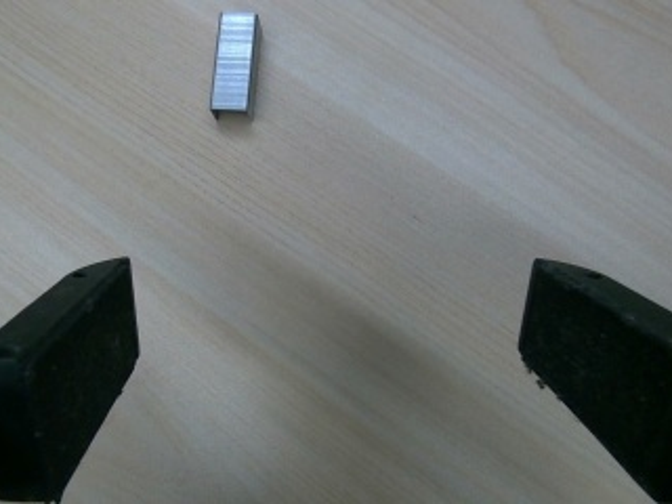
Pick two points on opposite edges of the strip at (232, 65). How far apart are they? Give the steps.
True span ≈ 1.3 cm
Opposite edges: (215, 64), (255, 67)
Span in the image = √((255 − 215)² + (67 − 64)²) = 40 px
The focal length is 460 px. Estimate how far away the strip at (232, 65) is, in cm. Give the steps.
Distance = focal length × true span / span in the image = 460 × 1.3 / 40 = 14.9 cm
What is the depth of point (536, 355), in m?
0.091
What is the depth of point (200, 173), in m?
0.154
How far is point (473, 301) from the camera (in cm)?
14.2
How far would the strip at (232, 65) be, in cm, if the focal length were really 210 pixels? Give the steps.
Distance = focal length × true span / span in the image = 210 × 1.3 / 40 = 6.8 cm
